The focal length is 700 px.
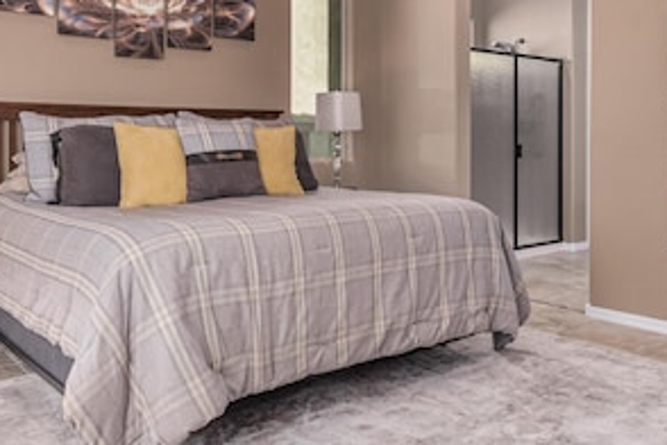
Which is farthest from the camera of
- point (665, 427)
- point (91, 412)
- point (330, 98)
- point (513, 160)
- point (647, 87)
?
point (513, 160)

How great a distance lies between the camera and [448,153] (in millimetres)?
5080

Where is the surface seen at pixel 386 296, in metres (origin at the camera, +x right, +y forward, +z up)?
(0.22, 2.89, -0.29)

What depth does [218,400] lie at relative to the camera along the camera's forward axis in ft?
7.63

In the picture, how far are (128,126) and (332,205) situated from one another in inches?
47.4

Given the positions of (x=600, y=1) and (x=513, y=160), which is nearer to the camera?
(x=600, y=1)

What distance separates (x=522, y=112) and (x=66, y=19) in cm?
408

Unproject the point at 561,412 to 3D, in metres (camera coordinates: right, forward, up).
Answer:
(0.88, 2.77, -0.72)

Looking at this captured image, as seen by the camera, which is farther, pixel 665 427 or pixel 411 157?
pixel 411 157

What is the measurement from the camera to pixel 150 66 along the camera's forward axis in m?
4.34

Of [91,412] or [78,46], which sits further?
[78,46]

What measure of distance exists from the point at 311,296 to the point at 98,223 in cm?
83

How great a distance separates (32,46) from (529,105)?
4.33m

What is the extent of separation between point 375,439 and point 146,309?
0.93m

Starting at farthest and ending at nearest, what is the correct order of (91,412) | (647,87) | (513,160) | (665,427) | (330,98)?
(513,160)
(330,98)
(647,87)
(665,427)
(91,412)

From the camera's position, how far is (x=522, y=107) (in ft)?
20.9

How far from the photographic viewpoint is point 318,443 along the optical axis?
2534mm

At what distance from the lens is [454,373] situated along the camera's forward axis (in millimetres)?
3219

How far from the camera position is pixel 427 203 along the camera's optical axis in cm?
317

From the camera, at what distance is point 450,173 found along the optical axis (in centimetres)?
510

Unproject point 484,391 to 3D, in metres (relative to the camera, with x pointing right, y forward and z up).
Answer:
(0.63, 3.00, -0.69)

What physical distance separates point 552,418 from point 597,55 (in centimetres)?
230

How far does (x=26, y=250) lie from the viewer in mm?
2907
